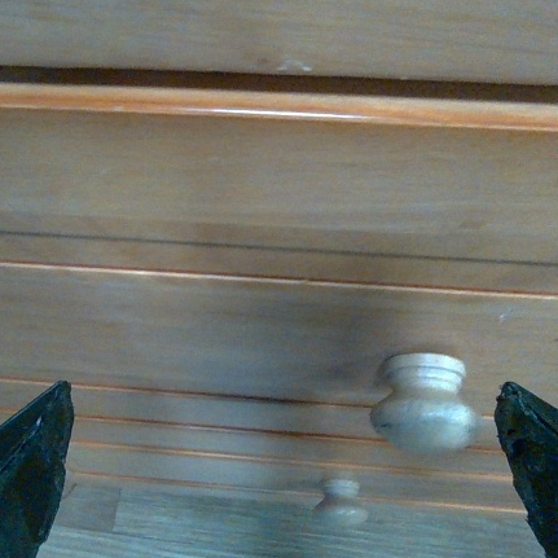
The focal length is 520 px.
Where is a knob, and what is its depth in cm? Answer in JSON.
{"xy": [425, 404], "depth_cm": 10.9}
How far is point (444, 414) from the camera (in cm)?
10.8
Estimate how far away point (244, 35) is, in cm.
6.1
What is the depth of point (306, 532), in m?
0.394
